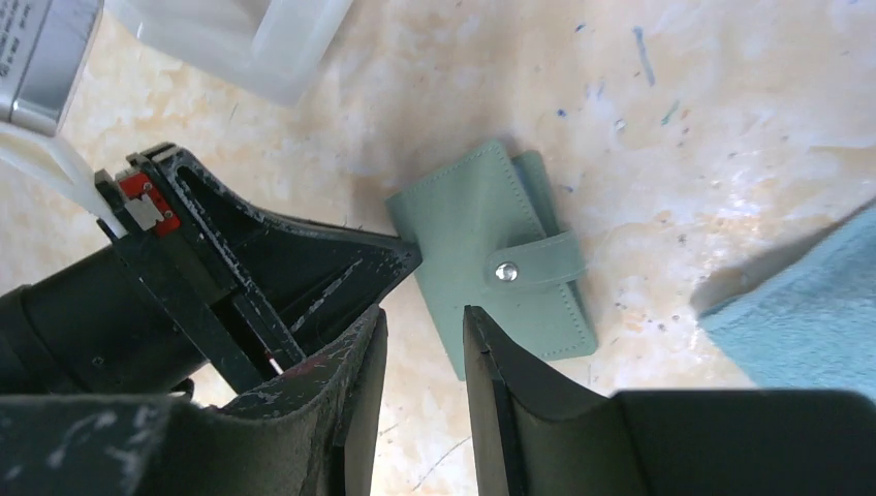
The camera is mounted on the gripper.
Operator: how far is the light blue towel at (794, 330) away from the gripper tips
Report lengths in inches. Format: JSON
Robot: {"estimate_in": 5.4}
